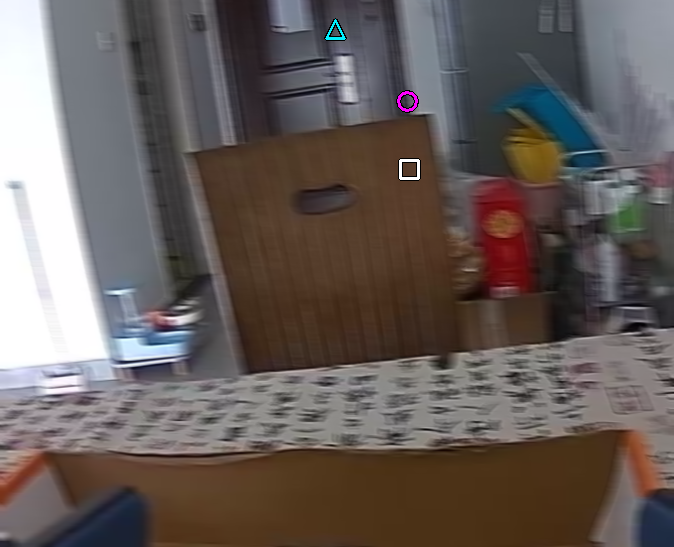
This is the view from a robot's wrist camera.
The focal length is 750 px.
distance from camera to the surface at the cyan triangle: 15 feet
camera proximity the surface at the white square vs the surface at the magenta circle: the surface at the white square
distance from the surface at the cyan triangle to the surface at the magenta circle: 2 feet
